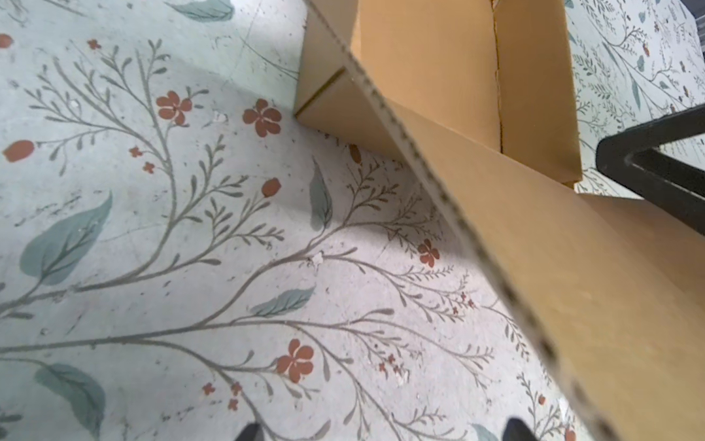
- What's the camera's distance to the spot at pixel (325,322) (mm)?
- 191 millimeters.
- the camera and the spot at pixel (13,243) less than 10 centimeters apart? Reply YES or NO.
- NO.
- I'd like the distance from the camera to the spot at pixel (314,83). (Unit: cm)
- 18.7 centimeters.
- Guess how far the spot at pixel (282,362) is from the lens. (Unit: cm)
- 17.7 centimeters.
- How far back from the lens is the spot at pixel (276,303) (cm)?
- 18.1 centimeters.
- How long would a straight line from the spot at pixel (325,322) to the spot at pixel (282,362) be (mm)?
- 23 millimeters.
